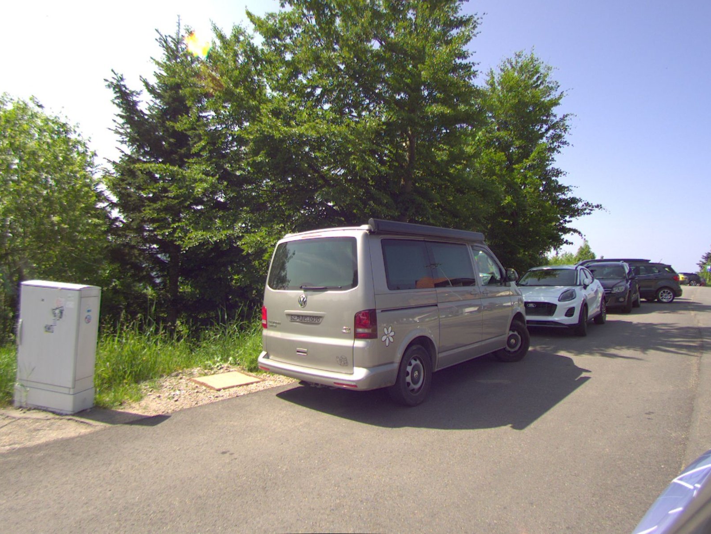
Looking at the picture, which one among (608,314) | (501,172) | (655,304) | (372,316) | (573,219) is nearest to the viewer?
(372,316)

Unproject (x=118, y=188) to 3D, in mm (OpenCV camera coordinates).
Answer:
(-6131, -1947, 11104)

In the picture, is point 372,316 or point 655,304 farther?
point 655,304

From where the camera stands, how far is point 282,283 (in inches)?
203

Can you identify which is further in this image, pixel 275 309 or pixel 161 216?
pixel 161 216

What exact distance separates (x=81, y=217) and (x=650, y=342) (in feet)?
39.2

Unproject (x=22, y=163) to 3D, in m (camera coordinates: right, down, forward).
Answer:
(-7.31, -2.19, 9.30)

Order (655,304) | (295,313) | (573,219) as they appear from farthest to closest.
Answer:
(573,219)
(655,304)
(295,313)

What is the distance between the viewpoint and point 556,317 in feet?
31.4

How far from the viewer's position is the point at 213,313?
529 inches

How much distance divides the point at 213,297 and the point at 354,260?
24.9 feet

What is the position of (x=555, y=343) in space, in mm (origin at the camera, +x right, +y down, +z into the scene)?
(3861, 1416, 8777)

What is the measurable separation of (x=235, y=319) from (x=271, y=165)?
3674 millimetres

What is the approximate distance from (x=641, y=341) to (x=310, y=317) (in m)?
7.29

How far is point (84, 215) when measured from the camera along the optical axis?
988cm

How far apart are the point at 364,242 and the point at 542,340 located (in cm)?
631

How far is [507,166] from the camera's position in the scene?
15733 mm

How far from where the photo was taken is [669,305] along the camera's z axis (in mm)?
16359

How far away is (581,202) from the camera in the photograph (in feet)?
61.8

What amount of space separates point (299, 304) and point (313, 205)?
5.35 meters

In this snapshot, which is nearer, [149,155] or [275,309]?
[275,309]

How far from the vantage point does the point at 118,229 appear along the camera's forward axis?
1126cm

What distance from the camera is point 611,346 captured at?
8404 mm
